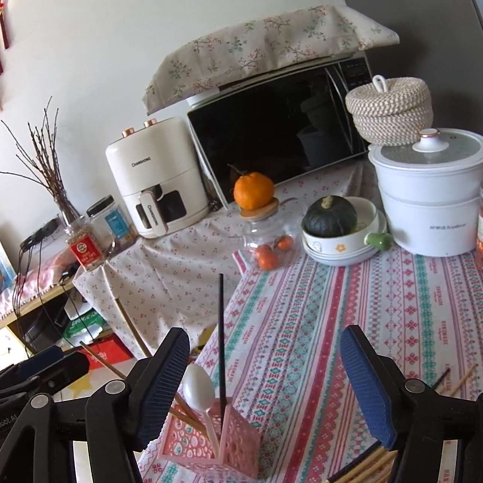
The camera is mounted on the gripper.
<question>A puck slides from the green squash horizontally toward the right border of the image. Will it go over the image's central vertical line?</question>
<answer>no</answer>
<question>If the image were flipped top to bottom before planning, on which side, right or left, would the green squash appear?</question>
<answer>right</answer>
